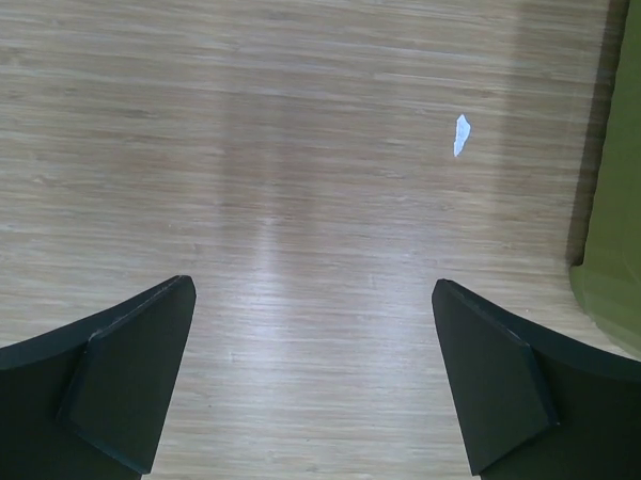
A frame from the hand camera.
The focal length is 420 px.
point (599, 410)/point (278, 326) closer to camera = point (599, 410)
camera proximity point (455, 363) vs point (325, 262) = point (455, 363)
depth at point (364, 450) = 32 cm
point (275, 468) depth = 32 cm
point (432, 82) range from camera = 29 cm
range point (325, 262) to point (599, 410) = 24 cm
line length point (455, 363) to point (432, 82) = 23 cm
